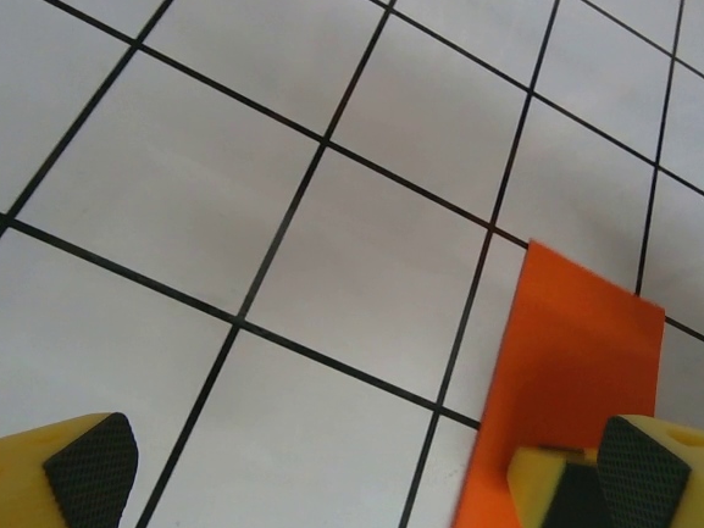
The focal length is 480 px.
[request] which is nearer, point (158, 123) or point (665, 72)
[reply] Point (158, 123).
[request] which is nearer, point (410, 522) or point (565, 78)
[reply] Point (410, 522).
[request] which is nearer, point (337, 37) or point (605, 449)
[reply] Point (605, 449).
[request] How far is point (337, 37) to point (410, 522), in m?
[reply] 0.244 m.
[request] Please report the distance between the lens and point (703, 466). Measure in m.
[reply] 0.069 m.
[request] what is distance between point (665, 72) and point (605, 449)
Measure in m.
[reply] 0.347 m.
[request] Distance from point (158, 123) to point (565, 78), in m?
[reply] 0.248 m.
